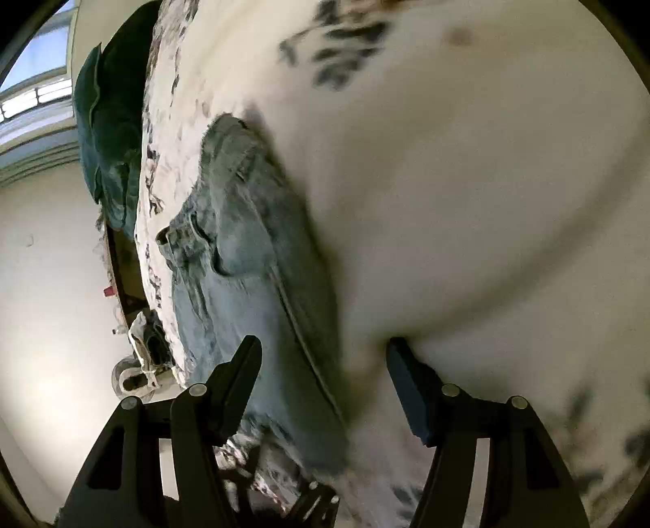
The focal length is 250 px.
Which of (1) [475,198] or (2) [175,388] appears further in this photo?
(2) [175,388]

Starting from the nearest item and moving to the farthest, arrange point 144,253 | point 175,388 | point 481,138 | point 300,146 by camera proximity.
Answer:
point 481,138, point 300,146, point 144,253, point 175,388

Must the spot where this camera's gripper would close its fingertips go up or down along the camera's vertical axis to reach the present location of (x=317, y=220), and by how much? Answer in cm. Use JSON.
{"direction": "up", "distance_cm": 6.5}

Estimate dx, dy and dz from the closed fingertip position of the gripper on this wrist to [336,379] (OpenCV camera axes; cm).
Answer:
(0.7, 2.6, 1.3)

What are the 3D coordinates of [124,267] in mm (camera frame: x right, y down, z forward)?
(-1613, -67, 1577)

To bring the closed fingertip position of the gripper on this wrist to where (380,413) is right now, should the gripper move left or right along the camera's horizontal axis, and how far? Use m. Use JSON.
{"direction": "right", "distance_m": 0.033}

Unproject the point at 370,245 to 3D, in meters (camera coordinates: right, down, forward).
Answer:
(0.021, -0.013, 0.108)

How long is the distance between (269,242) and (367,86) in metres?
0.092

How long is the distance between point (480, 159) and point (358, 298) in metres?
0.082

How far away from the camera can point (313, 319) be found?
13.2 centimetres

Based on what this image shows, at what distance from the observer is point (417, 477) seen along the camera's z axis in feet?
0.381

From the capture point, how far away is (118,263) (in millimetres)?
1500

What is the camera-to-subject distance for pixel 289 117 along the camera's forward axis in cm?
11.9

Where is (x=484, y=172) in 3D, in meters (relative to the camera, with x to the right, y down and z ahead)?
(0.055, -0.035, 0.067)

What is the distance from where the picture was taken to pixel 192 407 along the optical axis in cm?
6.3

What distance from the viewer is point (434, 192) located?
0.083m

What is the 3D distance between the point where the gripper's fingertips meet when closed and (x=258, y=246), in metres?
0.064

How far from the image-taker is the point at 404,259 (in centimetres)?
9.9

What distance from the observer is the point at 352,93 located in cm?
9.1

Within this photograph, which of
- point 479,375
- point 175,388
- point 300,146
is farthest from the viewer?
point 175,388

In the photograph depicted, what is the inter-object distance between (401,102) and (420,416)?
0.115 m

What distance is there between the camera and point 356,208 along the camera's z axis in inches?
4.26

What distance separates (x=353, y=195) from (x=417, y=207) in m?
0.031

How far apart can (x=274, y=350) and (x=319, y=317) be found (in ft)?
0.129

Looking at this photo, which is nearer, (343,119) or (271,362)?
(343,119)

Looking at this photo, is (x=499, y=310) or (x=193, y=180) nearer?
(x=499, y=310)

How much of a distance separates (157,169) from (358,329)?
0.460m
